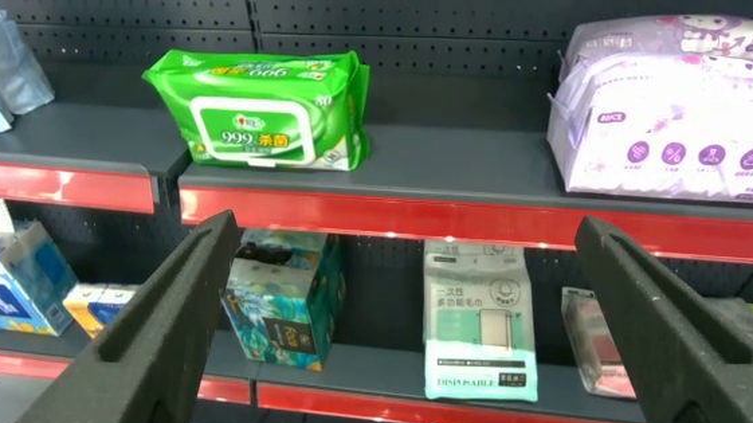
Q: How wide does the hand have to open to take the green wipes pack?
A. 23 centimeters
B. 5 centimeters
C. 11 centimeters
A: C
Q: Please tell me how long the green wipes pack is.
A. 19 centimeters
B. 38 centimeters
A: A
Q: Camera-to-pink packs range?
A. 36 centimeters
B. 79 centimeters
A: A
